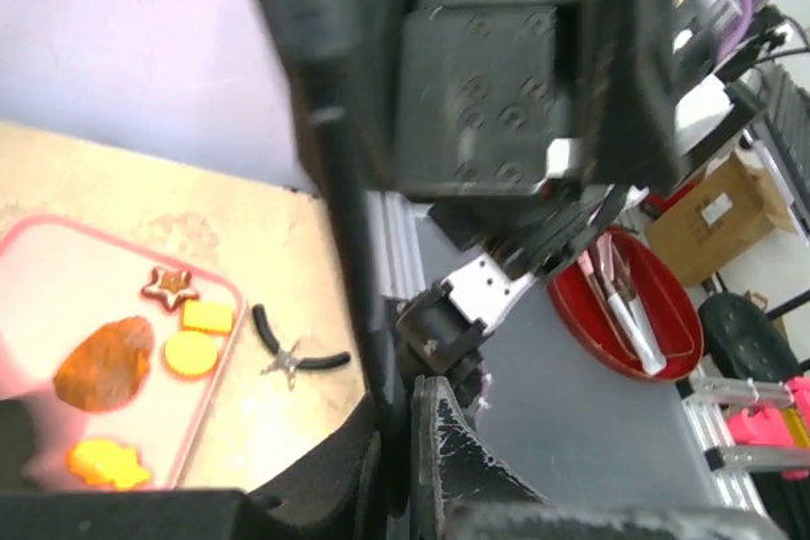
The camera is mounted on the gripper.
**If a pan meant to centre the dark pastry near 104,370 went the wrong way, which edge of the view would the dark pastry near 104,370 drift toward, left or right?
A: left B: right**
A: left

**The dark pastry near 104,370 should sit in the middle of the final image. Trimming is not allowed, only adding canvas: which side, left or right?
A: left B: right**
A: left

